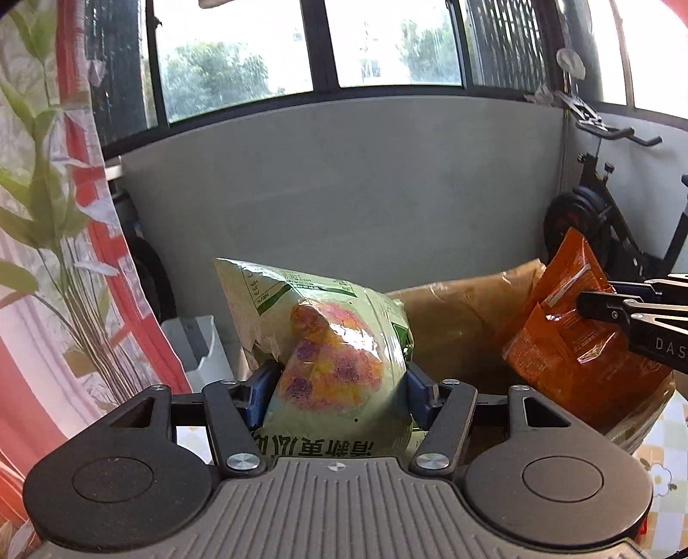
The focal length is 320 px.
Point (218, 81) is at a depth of 1.10 m.
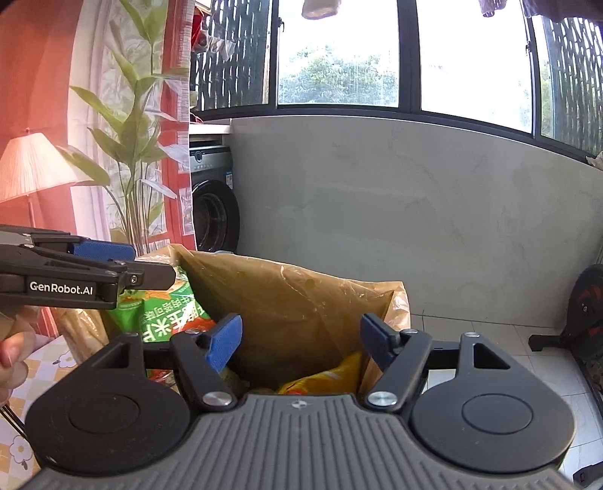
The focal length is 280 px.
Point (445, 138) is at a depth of 1.08 m.
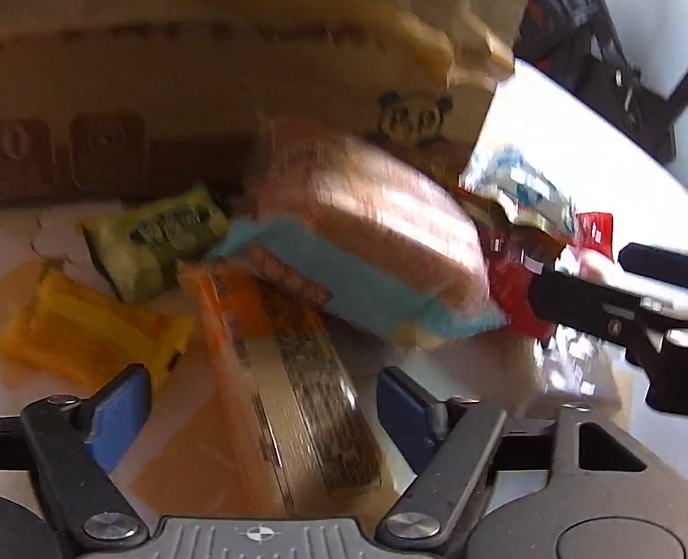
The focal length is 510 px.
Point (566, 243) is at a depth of 0.24 m.
